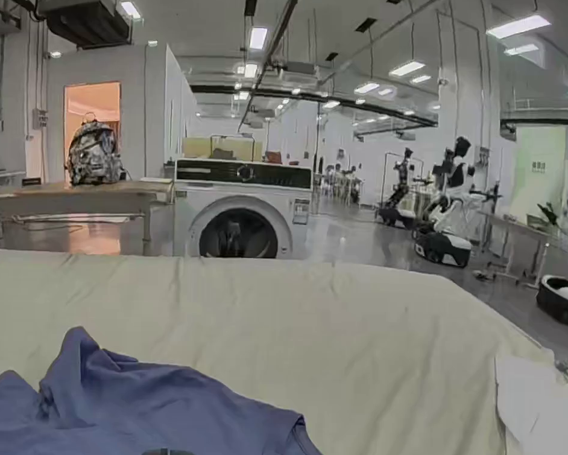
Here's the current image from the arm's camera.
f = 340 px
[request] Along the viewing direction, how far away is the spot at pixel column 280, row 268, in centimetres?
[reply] 90.5 cm, roughly.
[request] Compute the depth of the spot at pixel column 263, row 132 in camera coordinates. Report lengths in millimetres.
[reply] Somewhere near 7500 mm.
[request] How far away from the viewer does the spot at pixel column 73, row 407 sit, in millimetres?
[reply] Around 276 mm.
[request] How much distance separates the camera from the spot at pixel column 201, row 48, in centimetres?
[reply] The camera is 733.9 cm from the spot at pixel column 201, row 48.
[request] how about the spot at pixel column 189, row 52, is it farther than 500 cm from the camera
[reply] Yes.
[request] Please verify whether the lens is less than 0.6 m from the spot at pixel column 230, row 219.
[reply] No.
